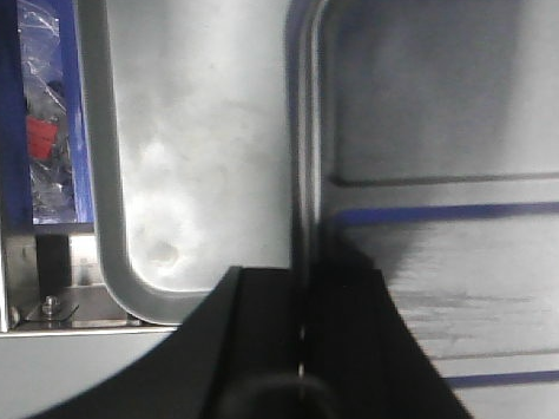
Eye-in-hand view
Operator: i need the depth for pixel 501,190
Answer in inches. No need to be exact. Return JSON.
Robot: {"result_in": 5}
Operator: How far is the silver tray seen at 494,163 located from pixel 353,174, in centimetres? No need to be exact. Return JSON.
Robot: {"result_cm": 3}
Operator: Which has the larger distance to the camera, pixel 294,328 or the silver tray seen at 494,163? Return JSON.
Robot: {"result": "silver tray seen at 494,163"}
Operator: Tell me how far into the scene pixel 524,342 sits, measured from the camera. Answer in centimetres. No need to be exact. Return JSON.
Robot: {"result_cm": 14}
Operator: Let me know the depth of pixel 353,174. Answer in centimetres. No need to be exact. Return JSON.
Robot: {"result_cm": 12}
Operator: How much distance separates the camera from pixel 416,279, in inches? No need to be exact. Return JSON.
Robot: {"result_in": 5}
